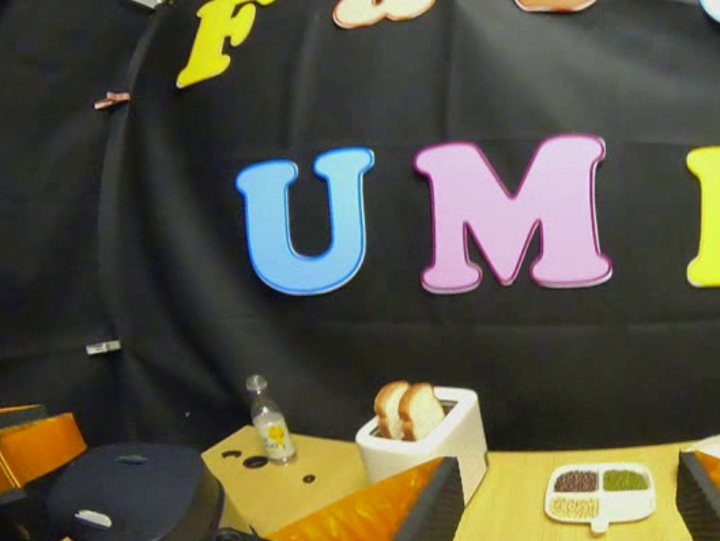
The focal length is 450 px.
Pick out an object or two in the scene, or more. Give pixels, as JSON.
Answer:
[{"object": "closed rice cooker", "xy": [132, 504]}]

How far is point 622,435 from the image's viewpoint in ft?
2.347

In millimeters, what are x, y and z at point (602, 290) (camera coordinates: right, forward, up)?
(441, 716, -45)

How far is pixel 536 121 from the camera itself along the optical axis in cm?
74.0

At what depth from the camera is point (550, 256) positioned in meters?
0.742

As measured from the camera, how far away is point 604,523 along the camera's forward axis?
1.376 feet

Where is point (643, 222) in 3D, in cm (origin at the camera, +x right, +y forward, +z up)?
(51.5, 68.4, 10.5)

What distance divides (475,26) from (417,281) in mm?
602

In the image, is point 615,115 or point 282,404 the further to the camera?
point 282,404

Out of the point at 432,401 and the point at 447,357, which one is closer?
the point at 432,401

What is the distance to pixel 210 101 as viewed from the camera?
974 millimetres

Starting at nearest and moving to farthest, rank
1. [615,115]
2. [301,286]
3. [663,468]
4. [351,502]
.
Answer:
[351,502] < [663,468] < [615,115] < [301,286]

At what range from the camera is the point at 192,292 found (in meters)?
1.015

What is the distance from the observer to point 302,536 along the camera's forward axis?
0.318 ft

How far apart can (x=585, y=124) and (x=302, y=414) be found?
0.907 m

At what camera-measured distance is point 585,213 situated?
716 mm

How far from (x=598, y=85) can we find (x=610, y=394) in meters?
0.710

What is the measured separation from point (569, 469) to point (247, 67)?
1153 mm
